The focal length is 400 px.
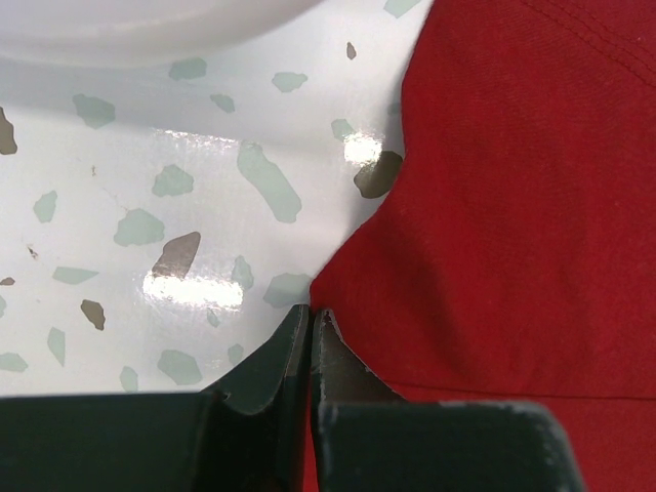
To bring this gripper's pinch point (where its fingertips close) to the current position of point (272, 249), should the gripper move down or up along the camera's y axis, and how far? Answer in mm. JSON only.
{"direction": "up", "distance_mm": 24}

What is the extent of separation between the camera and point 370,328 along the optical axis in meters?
0.150

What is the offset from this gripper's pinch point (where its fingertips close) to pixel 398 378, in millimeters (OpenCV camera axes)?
(33, 26, 8)

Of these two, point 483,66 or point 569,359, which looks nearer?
point 483,66

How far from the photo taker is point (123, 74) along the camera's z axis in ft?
0.424

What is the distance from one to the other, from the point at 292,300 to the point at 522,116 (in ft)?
0.347

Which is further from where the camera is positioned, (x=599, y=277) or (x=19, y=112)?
(x=599, y=277)

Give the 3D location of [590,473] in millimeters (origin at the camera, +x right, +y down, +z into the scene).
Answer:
(113, 99, 175)

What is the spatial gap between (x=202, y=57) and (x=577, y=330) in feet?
0.559

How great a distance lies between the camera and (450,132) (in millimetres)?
139

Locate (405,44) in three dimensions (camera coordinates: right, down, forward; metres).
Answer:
(0.024, -0.069, 0.133)

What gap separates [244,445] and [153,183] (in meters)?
0.114

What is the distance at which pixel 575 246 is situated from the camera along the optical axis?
14.9 cm

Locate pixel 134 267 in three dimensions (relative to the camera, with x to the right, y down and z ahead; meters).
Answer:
(-0.072, 0.006, 0.144)

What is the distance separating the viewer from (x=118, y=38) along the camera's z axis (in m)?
0.127

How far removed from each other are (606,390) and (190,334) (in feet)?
0.557

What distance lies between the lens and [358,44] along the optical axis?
5.21 inches

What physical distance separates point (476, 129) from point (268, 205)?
7.8cm

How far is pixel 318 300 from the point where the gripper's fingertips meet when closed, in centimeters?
0.6

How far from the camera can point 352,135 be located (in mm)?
139

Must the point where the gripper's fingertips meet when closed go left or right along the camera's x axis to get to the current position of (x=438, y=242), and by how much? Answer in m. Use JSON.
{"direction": "right", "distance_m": 0.045}

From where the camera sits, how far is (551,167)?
14.3 cm

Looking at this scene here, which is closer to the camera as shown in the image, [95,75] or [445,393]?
[95,75]

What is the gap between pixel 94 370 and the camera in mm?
151

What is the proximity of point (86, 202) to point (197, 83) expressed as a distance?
0.056m
